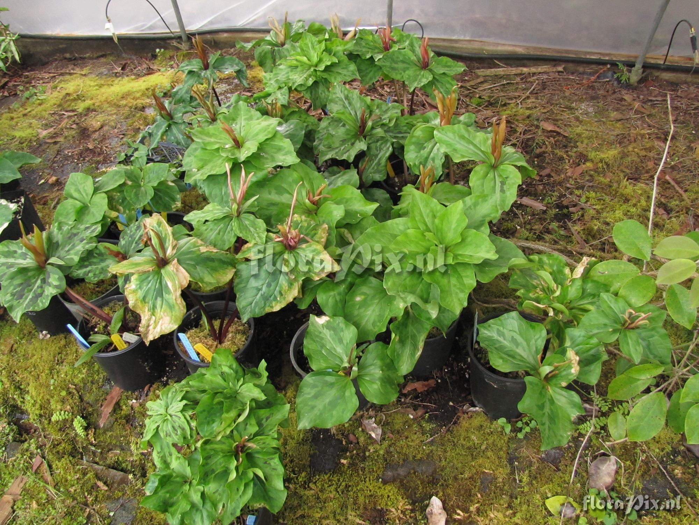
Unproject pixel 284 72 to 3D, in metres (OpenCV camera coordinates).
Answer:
(-0.33, -0.96, 2.30)

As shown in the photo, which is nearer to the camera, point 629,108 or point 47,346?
point 47,346

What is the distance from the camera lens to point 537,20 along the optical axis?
3877mm

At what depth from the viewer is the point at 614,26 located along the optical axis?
3.69 m

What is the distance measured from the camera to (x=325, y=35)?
2.41 m

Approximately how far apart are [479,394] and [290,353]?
872 millimetres

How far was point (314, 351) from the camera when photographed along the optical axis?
1.67 metres

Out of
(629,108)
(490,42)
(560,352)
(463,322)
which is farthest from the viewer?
(490,42)

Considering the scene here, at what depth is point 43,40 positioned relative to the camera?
191 inches

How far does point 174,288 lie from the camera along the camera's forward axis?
4.97 feet

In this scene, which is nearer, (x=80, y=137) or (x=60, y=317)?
(x=60, y=317)

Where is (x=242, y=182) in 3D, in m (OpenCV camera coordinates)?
(-0.39, -0.29, 1.65)

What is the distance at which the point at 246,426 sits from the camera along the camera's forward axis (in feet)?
4.92

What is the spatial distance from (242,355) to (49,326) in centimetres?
129

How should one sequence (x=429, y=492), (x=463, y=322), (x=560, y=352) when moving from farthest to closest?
(x=463, y=322) → (x=429, y=492) → (x=560, y=352)

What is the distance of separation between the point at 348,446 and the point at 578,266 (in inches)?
48.2

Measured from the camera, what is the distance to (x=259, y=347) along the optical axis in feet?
7.74

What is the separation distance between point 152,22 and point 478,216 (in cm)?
458

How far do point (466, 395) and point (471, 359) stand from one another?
0.33 meters

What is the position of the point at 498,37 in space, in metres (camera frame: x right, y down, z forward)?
(1.34, -2.02, 4.09)

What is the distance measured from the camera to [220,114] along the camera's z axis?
2.14 m

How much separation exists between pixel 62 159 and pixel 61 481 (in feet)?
8.69
